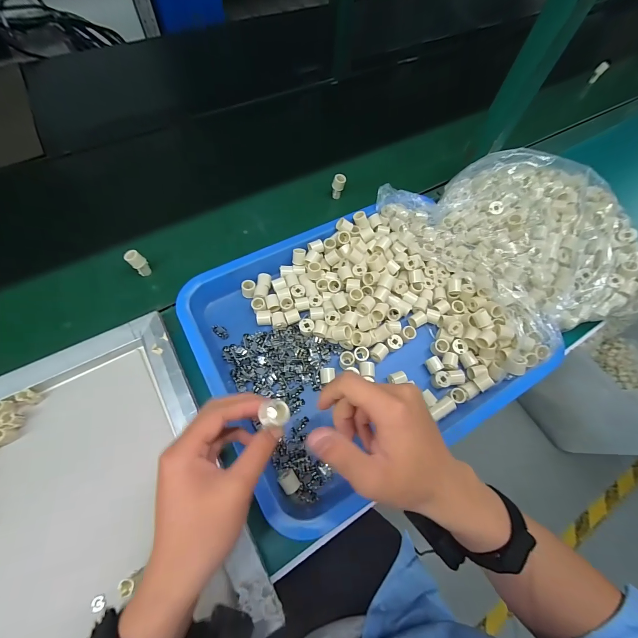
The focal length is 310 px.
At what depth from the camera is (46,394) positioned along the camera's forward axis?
1.206 feet

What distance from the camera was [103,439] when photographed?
0.371 meters

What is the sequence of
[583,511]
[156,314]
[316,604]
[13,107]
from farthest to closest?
[583,511], [13,107], [316,604], [156,314]

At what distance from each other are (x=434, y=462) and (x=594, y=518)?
4.105 feet

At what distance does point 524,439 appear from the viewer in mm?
1147

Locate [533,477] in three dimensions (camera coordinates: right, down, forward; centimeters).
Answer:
(77.4, 57.4, 110.6)

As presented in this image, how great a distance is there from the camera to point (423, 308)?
0.434 metres

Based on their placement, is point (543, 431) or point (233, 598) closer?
point (233, 598)

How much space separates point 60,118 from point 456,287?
1026 millimetres

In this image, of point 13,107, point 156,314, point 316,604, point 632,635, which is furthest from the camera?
point 13,107

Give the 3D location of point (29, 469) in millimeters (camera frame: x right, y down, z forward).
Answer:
(-322, 168, 341)

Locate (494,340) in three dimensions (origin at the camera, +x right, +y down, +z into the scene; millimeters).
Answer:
(223, 27, 390)

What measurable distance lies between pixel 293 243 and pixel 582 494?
131.1 centimetres

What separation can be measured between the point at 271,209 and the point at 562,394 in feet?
3.639

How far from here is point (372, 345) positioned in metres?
0.405

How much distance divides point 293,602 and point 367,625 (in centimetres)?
12.1

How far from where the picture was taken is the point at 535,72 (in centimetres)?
40.7

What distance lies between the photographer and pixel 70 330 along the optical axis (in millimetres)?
429

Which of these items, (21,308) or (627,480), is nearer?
(21,308)

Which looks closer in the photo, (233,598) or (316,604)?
(233,598)

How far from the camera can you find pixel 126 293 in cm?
47.7

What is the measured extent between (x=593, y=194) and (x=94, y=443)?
0.784 meters

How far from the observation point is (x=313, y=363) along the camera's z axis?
39.8 centimetres
